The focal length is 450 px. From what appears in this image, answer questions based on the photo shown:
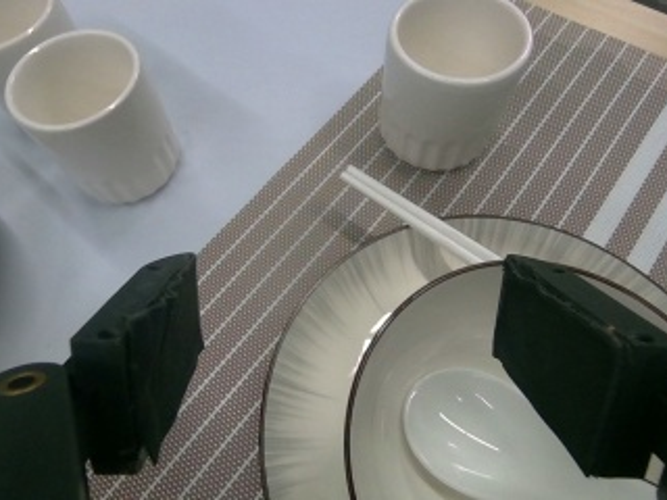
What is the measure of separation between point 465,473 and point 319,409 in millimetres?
62

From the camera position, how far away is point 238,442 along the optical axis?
0.198m

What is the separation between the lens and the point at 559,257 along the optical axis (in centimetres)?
20.9

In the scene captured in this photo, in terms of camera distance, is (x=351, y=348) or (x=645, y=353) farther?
(x=351, y=348)

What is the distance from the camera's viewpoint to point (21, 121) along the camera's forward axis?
18.8 centimetres

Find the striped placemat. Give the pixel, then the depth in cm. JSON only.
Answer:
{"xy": [613, 157], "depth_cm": 26.0}

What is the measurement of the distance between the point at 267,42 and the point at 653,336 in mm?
294

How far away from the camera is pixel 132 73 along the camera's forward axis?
201mm

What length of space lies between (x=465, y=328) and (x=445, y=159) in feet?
0.340

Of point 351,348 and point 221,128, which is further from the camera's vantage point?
point 221,128

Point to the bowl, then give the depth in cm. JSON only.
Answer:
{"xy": [407, 417], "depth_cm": 17.3}

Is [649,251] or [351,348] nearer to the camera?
[351,348]

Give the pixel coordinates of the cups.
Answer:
[88,109]

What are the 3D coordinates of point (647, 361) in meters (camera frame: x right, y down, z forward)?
(0.044, 0.016, 0.067)

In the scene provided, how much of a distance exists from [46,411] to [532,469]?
155mm

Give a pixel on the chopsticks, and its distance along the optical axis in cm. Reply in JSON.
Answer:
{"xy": [407, 213], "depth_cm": 20.4}

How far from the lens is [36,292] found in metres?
0.228

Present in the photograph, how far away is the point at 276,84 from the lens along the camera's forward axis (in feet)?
0.939

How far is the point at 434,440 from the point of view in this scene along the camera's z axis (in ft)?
0.552

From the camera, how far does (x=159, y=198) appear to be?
251 mm

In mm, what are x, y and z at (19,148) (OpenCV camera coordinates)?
(-194, -63, 267)
